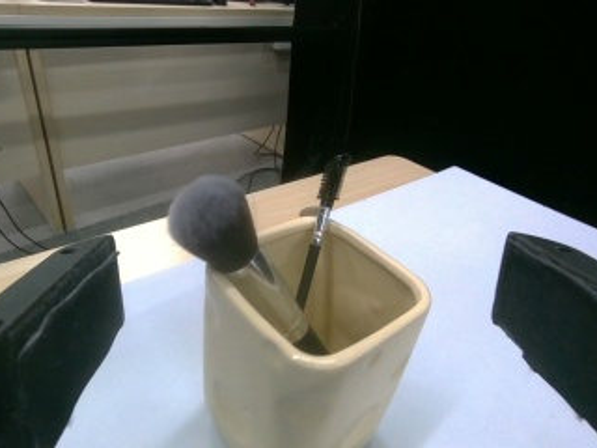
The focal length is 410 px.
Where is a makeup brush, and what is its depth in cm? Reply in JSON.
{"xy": [209, 219], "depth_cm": 15.5}
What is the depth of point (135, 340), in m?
0.27
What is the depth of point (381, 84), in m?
1.28
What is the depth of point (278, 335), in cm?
14.6
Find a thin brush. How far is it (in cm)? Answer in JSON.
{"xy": [336, 167], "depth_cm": 21.1}
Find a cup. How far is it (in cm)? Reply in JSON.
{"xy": [290, 398], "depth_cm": 14.9}
